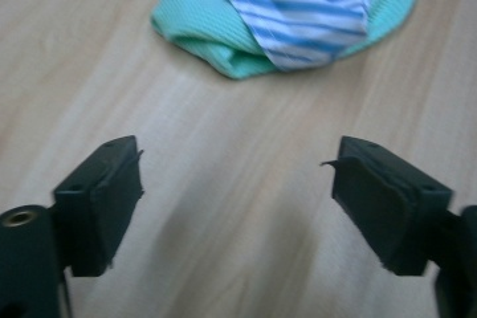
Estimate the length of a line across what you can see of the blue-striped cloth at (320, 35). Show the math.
Real span ≈ 5.5 cm
Endpoints: (253, 35), (366, 35)
Span in pixels = 366 - 253 = 113 px
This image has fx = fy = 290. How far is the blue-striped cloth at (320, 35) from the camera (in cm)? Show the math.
Depth = focal length × real span / span in pixels = 290 × 5.5 / 113 = 14.1 cm
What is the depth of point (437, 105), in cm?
14.3
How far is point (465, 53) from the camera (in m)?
0.158
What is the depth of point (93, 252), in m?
0.070
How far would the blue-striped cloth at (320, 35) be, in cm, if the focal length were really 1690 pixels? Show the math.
Depth = focal length × real span / span in pixels = 1690 × 5.5 / 113 = 82.3 cm
